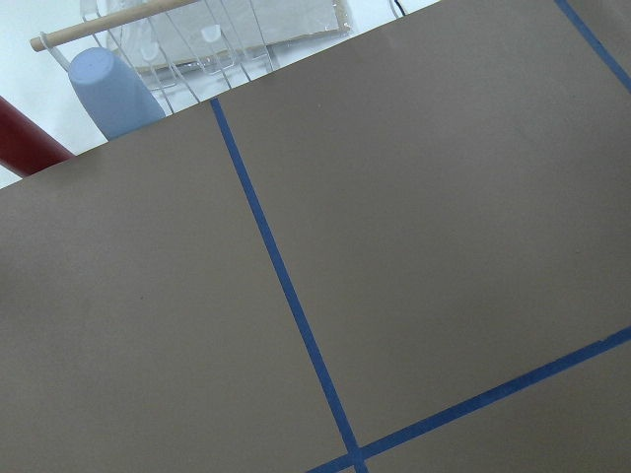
Let me check the distance from the spot at x=254, y=437 to the spot at x=11, y=114. (Unit: millimetres) Roughly is fine. Leave out the unit.
436

Give me the range from the camera to the spot at x=254, y=437. (Unit: millimetres) Roughly is fine. Leave out the unit.
404

The spot at x=260, y=67 further away than the spot at x=11, y=310? Answer yes or no.
yes

What's the distance to the spot at x=137, y=257 from the camera position (millimetres)? Roughly is fine. Leave out the unit.
471

I need to know: is the spot at x=134, y=419 nearer the camera than the spot at x=46, y=178 is? Answer yes or no.
yes

What distance separates the spot at x=46, y=178 from the spot at x=260, y=67 (millimetres)? Roughly is fine. Leave out the unit.
307

